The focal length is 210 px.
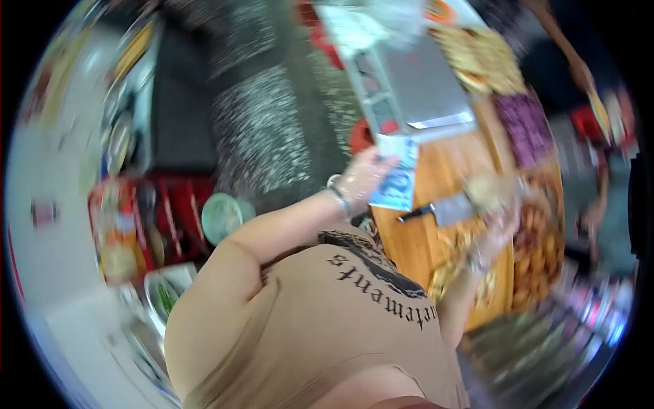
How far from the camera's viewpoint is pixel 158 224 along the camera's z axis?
92.9cm

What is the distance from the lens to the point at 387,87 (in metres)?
0.533

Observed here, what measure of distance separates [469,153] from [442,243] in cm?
31.1

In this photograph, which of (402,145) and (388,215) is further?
(388,215)

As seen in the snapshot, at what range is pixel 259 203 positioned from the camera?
4.904ft

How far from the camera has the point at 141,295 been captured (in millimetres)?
656

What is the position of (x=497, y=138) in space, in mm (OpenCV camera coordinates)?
(590, -241, 512)

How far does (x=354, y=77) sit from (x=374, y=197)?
477mm

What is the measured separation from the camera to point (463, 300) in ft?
1.082

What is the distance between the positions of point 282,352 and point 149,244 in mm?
1107

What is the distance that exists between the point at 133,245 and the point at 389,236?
1195 millimetres

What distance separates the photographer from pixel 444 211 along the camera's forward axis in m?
0.584

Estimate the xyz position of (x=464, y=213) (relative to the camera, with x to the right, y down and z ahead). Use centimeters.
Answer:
(44.5, 1.7, 57.0)

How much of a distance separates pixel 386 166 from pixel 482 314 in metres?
0.744

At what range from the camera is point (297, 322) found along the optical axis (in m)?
0.157

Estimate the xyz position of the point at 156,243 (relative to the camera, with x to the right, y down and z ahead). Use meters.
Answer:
(-0.897, 0.184, 0.825)

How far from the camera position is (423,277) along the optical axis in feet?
2.056

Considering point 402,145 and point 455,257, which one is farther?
point 455,257

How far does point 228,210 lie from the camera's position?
120.4 cm

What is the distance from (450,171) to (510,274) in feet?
1.630
